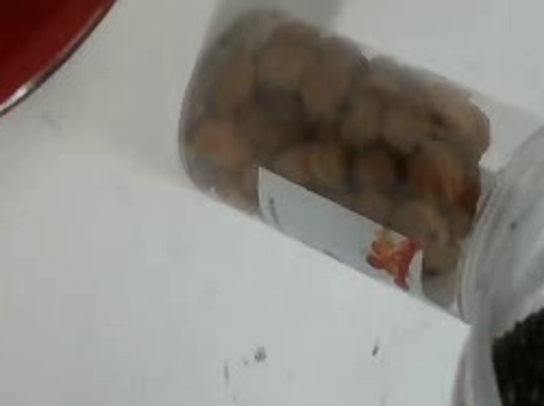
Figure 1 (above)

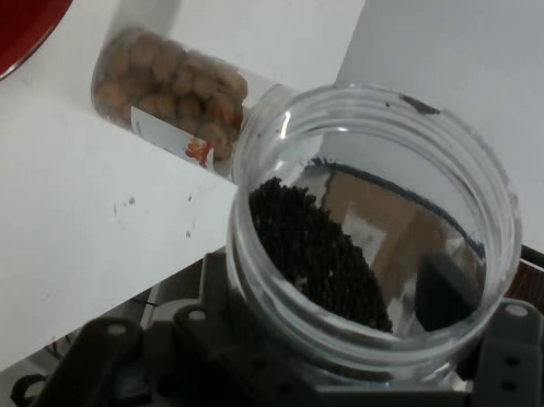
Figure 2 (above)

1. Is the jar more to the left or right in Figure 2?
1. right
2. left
2
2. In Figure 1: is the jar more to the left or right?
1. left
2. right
2
